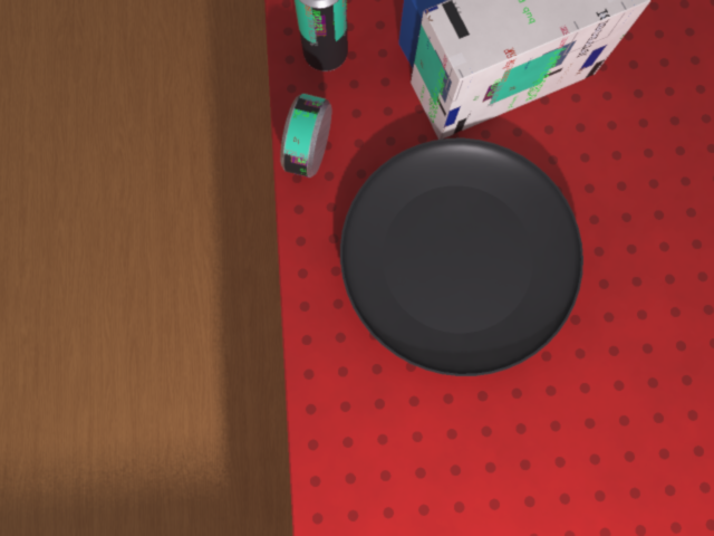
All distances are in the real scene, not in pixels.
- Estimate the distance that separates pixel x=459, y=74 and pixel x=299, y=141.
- 17 centimetres
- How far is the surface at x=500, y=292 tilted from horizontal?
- 0 deg
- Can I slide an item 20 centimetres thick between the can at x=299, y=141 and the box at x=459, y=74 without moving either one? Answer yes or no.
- no
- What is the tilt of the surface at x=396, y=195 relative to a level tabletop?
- 22 deg
